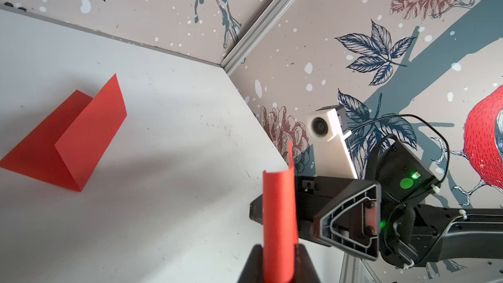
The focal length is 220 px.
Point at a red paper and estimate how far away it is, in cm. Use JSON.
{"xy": [78, 135], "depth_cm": 24.6}
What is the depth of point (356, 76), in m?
0.699
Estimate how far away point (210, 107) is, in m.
0.581
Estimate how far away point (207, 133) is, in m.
0.509
